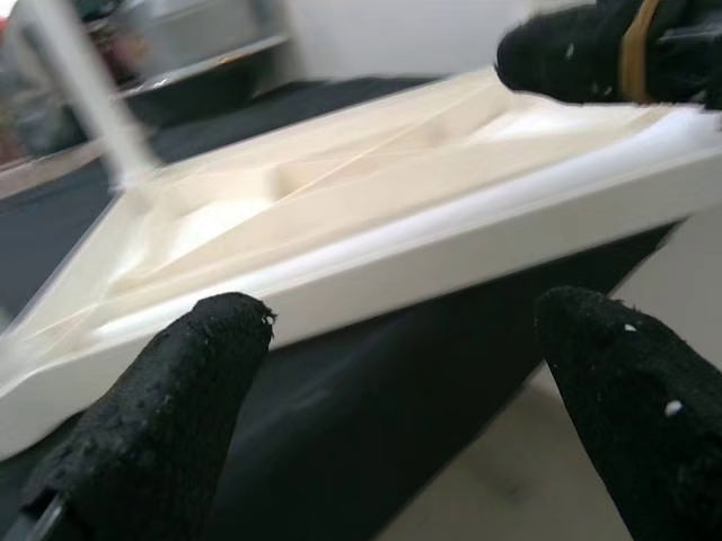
Estimate depth: pixel (139, 361). (in millimeters) Roughly is fine.
71
How much distance separates the camera from pixel (24, 520) in millimeters? Roughly is fine.
51
Calculate the distance from pixel (694, 466) to pixel (372, 397). (in millimeters) Roughly is fine.
180
Give me the depth of pixel (694, 466). (in millimeters) Roughly is fine.
57
Guess how far pixel (557, 340) is from the lens. (in millimeters) Roughly is fine.
92
depth from camera for pixel (443, 466)
(in millimeters) Roughly is fine.
269
